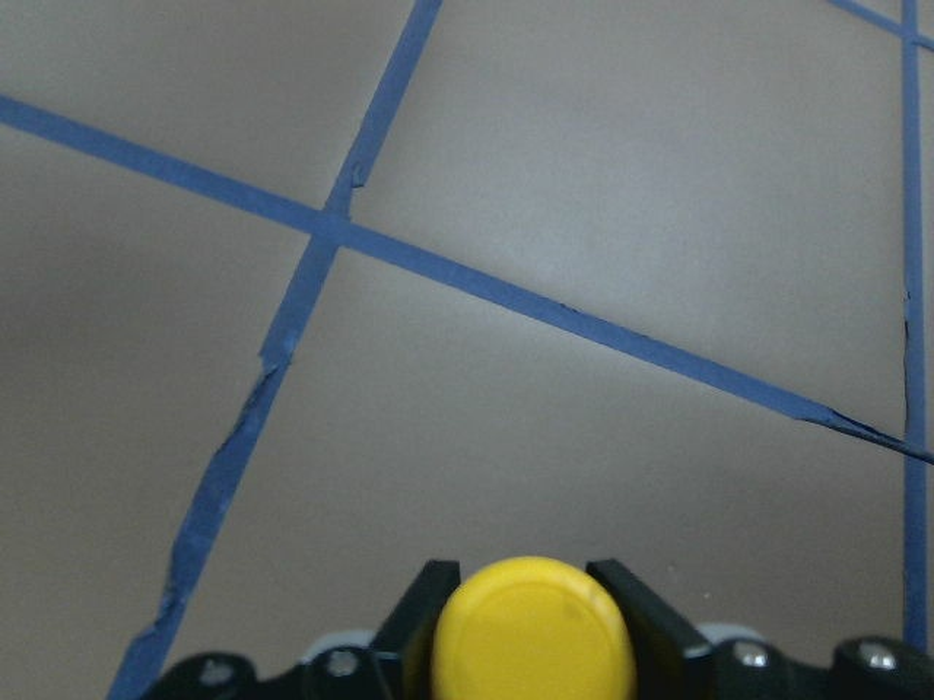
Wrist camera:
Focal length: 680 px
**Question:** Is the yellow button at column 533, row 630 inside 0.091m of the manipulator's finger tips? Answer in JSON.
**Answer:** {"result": true}

